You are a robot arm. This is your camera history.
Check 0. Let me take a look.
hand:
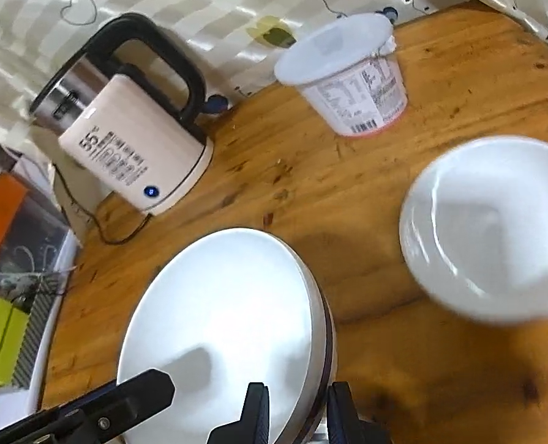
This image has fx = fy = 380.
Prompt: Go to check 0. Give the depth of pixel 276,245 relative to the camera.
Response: 14.8 centimeters

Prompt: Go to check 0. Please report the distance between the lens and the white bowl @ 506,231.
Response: 19.4 centimeters

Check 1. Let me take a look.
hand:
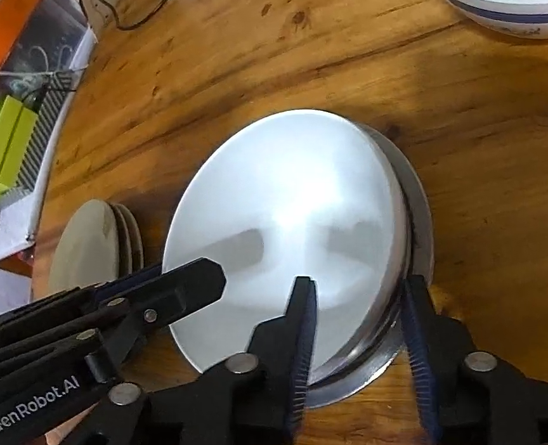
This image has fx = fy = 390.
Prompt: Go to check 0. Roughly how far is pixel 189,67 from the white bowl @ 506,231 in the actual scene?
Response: 38.9 centimeters

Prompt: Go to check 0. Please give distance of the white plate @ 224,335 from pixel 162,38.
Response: 37.1 centimeters

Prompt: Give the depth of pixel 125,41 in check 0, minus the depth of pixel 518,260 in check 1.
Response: 25.8 centimeters

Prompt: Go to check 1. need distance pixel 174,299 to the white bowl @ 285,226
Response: 6.4 centimeters

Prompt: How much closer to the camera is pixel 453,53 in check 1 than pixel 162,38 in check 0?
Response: 21.7 centimeters

